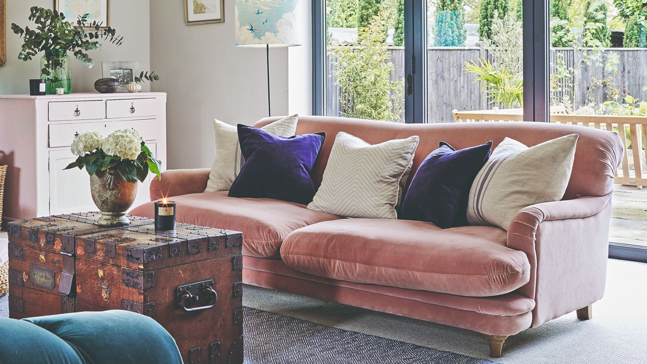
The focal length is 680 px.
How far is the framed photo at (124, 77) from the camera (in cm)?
582.0
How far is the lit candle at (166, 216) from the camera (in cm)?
250.8
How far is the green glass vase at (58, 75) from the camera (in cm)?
527.7
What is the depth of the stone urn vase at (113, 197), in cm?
259.6
